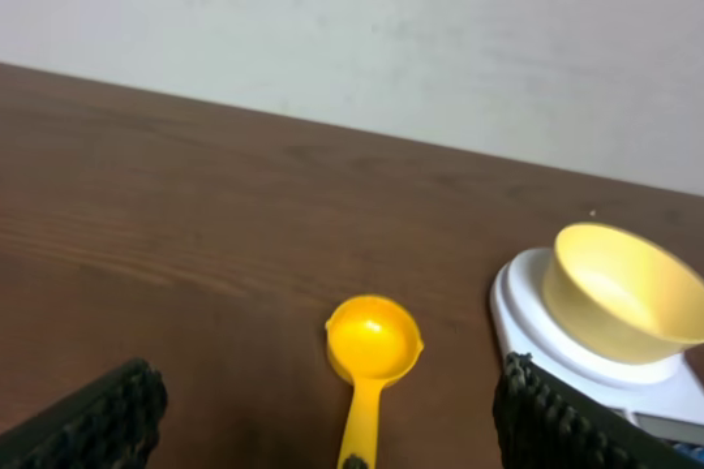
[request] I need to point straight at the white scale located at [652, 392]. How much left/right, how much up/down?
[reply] 0.232 m right, 0.165 m down
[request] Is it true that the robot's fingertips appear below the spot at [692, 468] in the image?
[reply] no
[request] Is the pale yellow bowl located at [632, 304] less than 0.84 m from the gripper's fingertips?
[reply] yes
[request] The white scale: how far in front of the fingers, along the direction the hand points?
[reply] 0.153 m
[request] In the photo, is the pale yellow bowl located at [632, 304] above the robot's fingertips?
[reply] yes
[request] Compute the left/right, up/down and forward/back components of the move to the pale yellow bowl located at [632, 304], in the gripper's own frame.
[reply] 0.250 m right, 0.134 m down, 0.219 m forward
